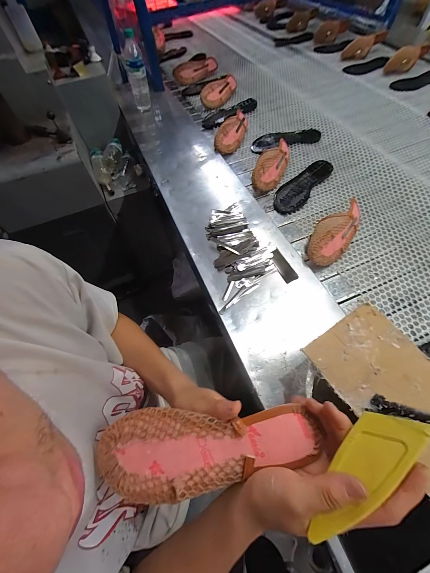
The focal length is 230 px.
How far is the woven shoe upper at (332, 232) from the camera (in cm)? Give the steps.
Edges: (355, 199), (311, 264)
Real span ≈ 19.7 cm
Span in pixels = √((355 - 311)² + (264 - 199)²) = 78 px
Depth = focal length · real span / span in pixels = 230 · 19.7 / 78 = 58.1 cm
